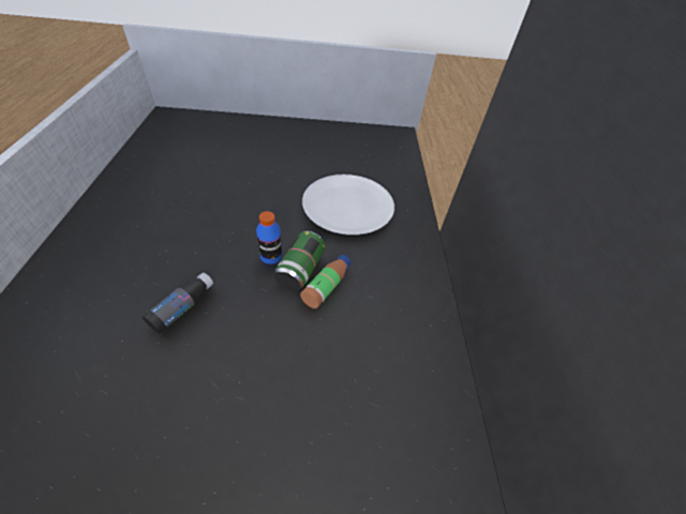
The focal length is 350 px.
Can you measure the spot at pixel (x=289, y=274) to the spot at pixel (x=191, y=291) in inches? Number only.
7.3

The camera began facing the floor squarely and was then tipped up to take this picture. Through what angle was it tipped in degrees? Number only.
42

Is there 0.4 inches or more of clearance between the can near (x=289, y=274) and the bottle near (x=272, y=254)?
Yes

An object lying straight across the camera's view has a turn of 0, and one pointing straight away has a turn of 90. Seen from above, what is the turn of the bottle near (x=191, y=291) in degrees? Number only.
57

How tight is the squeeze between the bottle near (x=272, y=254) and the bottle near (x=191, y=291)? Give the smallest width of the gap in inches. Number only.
4.6

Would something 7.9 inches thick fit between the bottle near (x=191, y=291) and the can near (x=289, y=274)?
No

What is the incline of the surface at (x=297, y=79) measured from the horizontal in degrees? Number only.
90

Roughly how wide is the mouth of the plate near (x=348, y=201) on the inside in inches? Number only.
9.0

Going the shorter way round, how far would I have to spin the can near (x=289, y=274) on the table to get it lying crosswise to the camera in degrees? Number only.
69

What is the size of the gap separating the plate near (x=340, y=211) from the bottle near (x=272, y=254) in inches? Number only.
4.3

